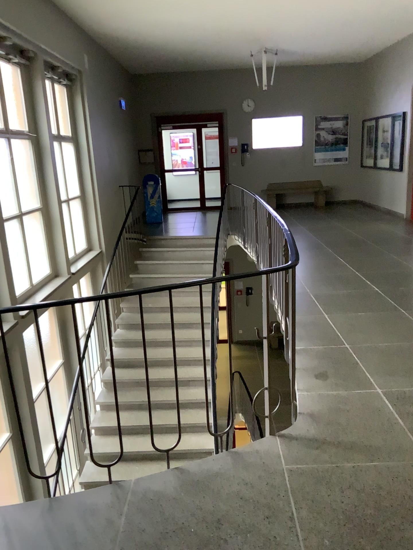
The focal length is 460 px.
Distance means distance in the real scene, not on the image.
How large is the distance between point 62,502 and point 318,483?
114cm

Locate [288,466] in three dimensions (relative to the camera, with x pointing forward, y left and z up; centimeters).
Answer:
(218, -39, -94)

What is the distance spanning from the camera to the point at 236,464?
7.26 feet

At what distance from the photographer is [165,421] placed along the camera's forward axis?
2.19m

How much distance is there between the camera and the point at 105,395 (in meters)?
2.08

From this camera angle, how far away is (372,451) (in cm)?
225

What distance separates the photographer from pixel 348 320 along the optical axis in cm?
399

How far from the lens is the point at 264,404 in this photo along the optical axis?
8.04 ft

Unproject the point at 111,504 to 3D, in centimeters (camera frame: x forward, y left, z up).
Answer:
(198, 41, -103)

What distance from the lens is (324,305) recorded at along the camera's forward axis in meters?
4.37

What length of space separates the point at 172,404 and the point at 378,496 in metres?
0.99

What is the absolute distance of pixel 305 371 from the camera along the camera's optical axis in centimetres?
310

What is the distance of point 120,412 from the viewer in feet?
6.92

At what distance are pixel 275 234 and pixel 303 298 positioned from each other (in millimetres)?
891

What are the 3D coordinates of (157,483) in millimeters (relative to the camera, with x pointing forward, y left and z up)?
(2094, 223, -985)

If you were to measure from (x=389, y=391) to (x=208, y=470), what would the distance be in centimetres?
129
